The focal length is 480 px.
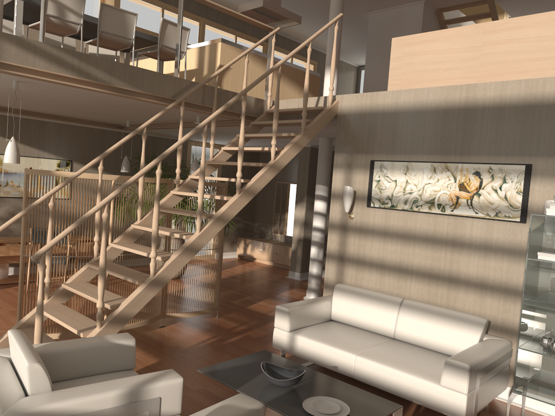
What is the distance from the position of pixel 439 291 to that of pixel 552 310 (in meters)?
1.25

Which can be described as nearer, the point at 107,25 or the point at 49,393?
the point at 49,393

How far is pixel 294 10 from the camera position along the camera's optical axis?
942cm

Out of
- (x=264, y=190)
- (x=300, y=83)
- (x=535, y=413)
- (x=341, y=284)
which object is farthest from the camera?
(x=264, y=190)

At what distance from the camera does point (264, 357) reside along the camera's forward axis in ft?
12.5

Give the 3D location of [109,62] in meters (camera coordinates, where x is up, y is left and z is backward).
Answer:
(1.34, 1.55, -4.44)

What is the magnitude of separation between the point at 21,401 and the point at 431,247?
354 centimetres

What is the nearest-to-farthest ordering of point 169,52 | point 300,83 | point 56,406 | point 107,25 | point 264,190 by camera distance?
1. point 56,406
2. point 107,25
3. point 169,52
4. point 300,83
5. point 264,190

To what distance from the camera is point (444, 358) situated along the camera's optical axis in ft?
12.5

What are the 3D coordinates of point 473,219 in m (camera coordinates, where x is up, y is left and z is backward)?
(-0.10, -1.74, -4.27)

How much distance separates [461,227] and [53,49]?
12.7 feet

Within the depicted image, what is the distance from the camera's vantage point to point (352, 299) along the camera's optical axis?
15.0ft

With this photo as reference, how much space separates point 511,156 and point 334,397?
8.17 ft

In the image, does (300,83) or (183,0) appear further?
(300,83)

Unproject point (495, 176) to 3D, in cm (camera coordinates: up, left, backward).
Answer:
(27, -188, -413)

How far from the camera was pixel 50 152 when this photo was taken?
7491mm

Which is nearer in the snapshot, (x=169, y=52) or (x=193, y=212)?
(x=193, y=212)

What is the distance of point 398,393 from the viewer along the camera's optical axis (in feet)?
11.5

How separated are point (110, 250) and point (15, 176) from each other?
3.67 m

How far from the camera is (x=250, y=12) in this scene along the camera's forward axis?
7650 mm

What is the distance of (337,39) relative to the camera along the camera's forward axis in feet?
22.7

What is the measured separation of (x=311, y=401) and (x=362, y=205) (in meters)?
2.45

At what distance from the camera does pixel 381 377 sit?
3609mm
